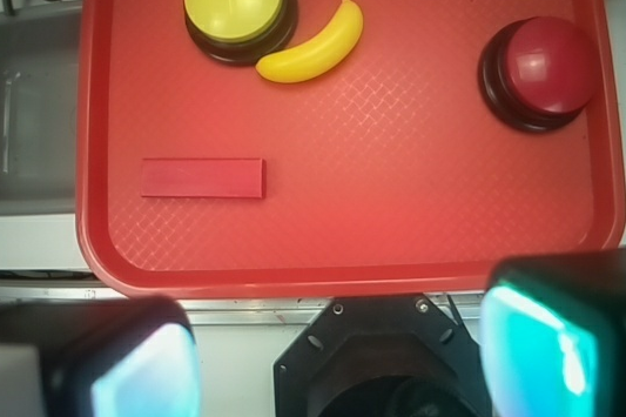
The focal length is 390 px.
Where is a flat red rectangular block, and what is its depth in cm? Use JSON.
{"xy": [204, 177], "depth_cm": 28.2}
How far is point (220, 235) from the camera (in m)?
0.288
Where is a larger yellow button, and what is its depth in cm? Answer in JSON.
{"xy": [237, 1], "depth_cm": 27.1}
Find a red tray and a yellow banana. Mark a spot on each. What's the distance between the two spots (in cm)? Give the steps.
Red tray: at (375, 235), depth ~ 29.1 cm
Yellow banana: at (315, 45), depth ~ 28.7 cm
Offset in the image plane ~ 14.9 cm
Depth offset = 29.1 - 28.7 = 0.4 cm
Distance = sqrt(offset in the image plane**2 + depth offset**2) = sqrt(14.9**2 + 0.4**2) = 14.9 cm
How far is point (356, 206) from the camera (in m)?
0.292
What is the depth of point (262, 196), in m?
0.284
